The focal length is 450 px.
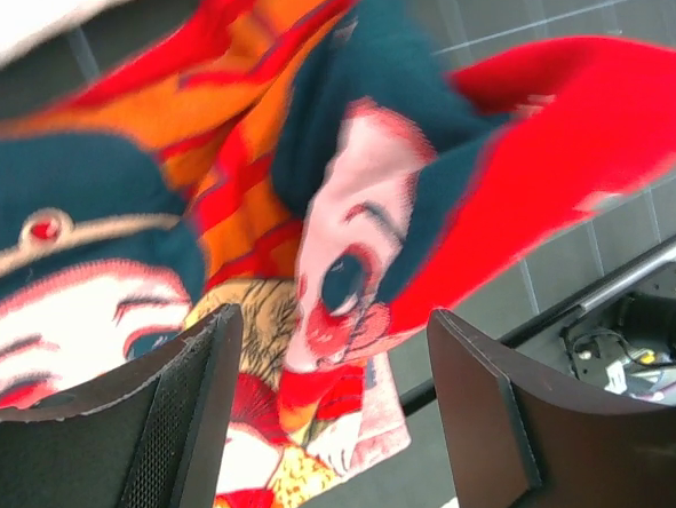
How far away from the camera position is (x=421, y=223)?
0.208 metres

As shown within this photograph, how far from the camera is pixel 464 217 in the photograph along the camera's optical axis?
19.6 centimetres

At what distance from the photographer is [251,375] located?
0.368 m

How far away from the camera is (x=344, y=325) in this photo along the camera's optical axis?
9.30 inches

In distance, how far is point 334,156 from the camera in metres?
0.301

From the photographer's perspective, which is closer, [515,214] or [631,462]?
[631,462]

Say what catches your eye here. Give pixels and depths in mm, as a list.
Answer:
- printed cloth (321, 246): 243 mm

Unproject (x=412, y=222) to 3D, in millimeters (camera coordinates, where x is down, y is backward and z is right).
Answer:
(-15, -211, 35)

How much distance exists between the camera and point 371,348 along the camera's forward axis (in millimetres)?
238

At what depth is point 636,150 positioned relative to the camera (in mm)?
168

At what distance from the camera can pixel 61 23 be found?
0.249 meters

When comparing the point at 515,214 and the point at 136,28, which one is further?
the point at 136,28

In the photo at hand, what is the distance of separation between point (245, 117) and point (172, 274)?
12.0 centimetres

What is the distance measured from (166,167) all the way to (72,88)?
0.084 m

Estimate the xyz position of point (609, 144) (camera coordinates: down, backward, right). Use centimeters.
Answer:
(-4.2, -17.2, 10.5)

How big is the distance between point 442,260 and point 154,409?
0.152 metres

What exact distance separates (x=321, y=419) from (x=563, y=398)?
31.3 cm

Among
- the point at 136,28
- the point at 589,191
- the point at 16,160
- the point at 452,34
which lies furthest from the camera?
the point at 452,34
